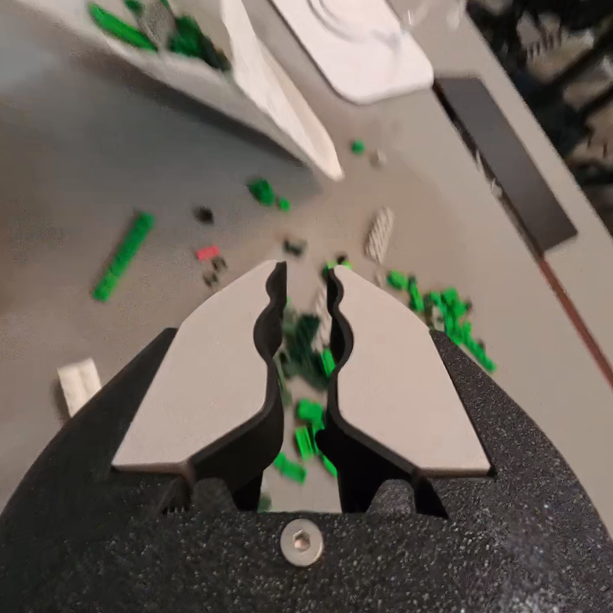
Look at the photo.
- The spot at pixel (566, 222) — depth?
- 43.8 cm.
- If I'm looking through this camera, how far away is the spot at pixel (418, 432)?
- 7.0 cm.
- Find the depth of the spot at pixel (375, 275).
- 29.6 cm.
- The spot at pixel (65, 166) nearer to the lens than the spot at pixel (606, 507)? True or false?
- True.
